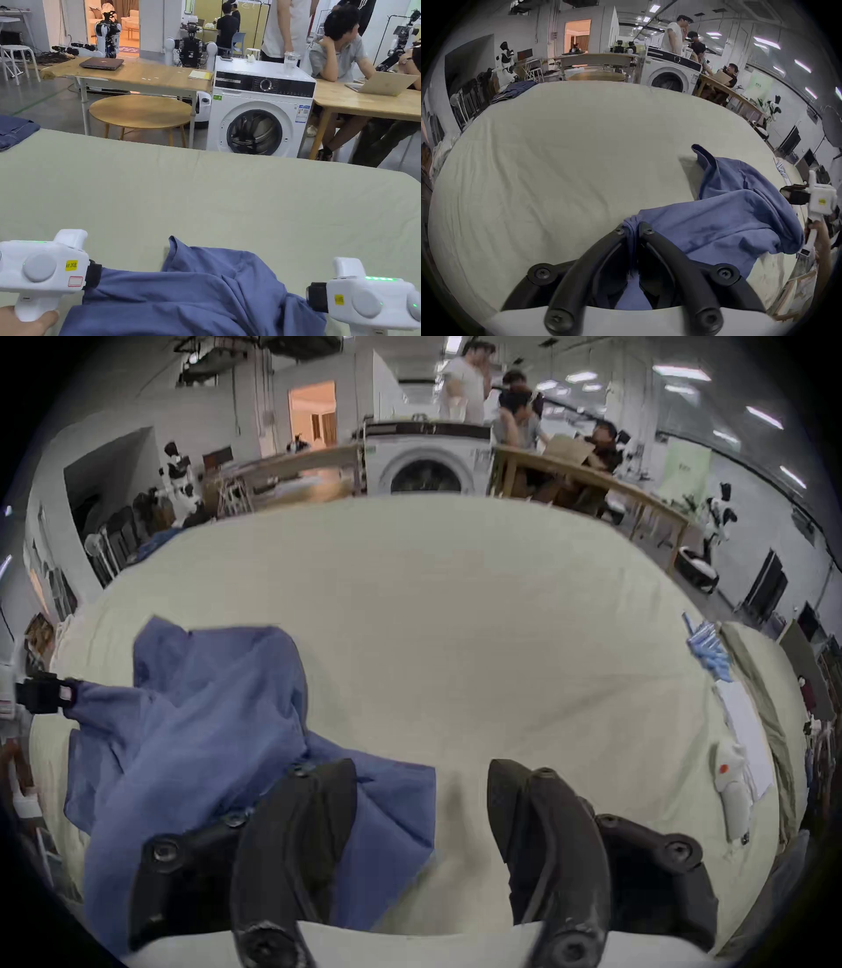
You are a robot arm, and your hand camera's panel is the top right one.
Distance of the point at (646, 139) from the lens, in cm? 28.7
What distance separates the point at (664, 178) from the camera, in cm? 22.3
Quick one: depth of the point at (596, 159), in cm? 22.5
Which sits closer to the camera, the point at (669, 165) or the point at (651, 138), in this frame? point at (669, 165)
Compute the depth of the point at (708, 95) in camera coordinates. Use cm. 165.8
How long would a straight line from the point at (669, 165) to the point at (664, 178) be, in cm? 3.8
